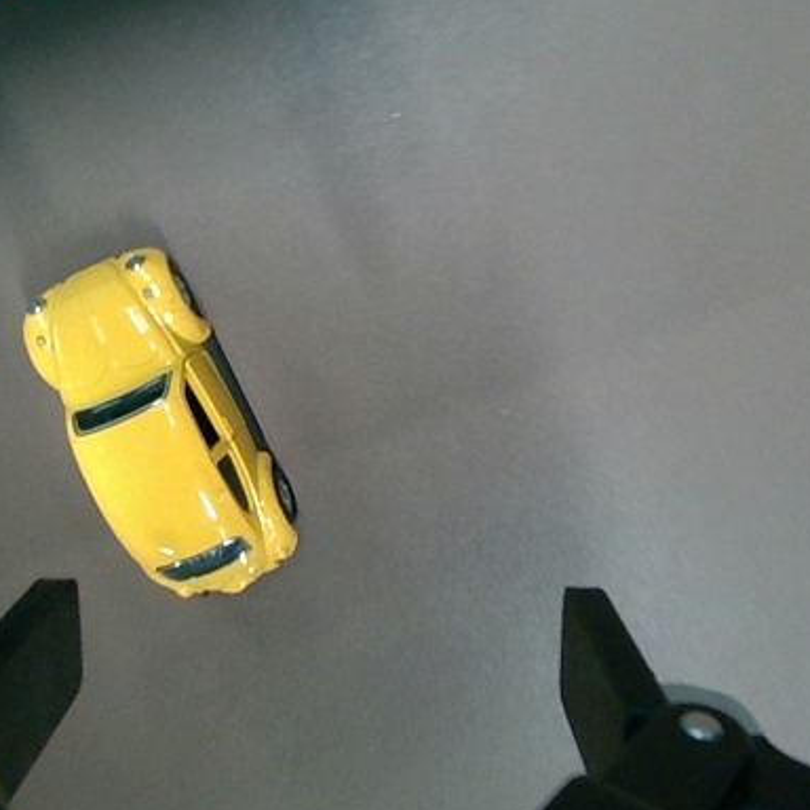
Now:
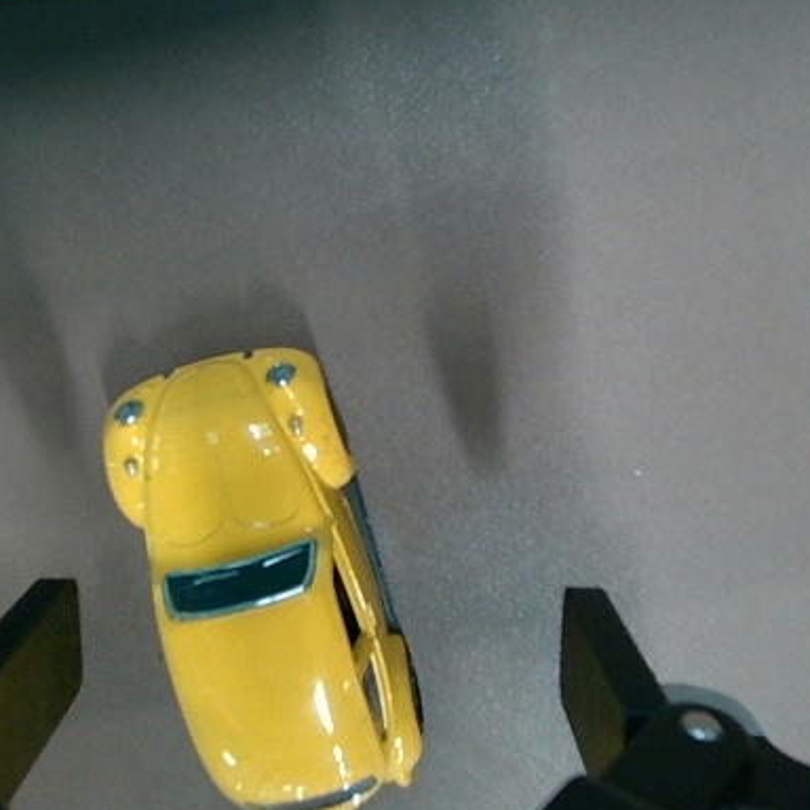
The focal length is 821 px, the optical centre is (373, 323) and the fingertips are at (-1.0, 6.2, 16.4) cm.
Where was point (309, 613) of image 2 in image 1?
[168, 417]
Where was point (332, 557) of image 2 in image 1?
[185, 381]
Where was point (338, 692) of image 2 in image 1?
[200, 475]
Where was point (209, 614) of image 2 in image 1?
[100, 428]
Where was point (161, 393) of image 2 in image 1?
[58, 290]
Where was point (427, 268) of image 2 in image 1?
[243, 173]
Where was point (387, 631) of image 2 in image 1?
[254, 447]
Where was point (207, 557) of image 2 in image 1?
[99, 395]
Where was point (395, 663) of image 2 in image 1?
[259, 467]
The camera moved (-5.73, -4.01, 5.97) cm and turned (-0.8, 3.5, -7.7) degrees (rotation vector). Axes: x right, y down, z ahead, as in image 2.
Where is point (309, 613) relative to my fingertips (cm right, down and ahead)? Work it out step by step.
Match in image 1: (168, 417)
Lens distortion: small
With the camera's turn undone = (168, 417) rotated by (0.8, -3.5, 7.7) degrees = (104, 375)
Shift in y = 375 − 613 = -238 px
Pixels from centre = 375 − 323 = 52 px
Depth = (focal length × move down − pixels from centre × move ahead) ÷ shift = (821 × (-4.01) − 52 × 5.97) ÷ (-238) = (-3292.21 − 310.44) ÷ (-238) = -3602.65 ÷ (-238) = 15.1 cm
Right of the camera = (x − centre x) × depth ÷ focal length = (309 − 373) × 15.1 ÷ 821 = -1.2 cm
Down from the camera = (y − centre y) × depth ÷ focal length = (613 − 323) × 15.1 ÷ 821 = 5.3 cm
Offset = (right, down, depth) − fingertips = (-1.2, 5.3, 15.1) − (-1.0, 6.2, 16.4) = (-0.2, -0.9, -1.3) cm
Would closing now pinch that exact spot? yes
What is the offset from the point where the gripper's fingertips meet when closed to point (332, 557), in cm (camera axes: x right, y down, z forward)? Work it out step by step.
Match in image 1: (185, 381)
Lens distortion: small
With the camera's turn undone = (185, 381) rotated by (0.8, -3.5, 7.7) degrees = (126, 341)
Shift in y = 341 − 557 = -216 px
Pixels from centre = 341 − 323 = 18 px
Depth = (focal length × move down − pixels from centre × move ahead) ÷ shift = (821 × (-4.01) − 18 × 5.97) ÷ (-216) = (-3292.21 − 107.46) ÷ (-216) = -3399.67 ÷ (-216) = 15.7 cm
Right of the camera = (x − centre x) × depth ÷ focal length = (332 − 373) × 15.7 ÷ 821 = -0.8 cm
Down from the camera = (y − centre y) × depth ÷ focal length = (557 − 323) × 15.7 ÷ 821 = 4.5 cm
Offset = (right, down, depth) − fingertips = (-0.8, 4.5, 15.7) − (-1.0, 6.2, 16.4) = (0.2, -1.7, -0.7) cm
Would closing now pinch that exact spot? maybe
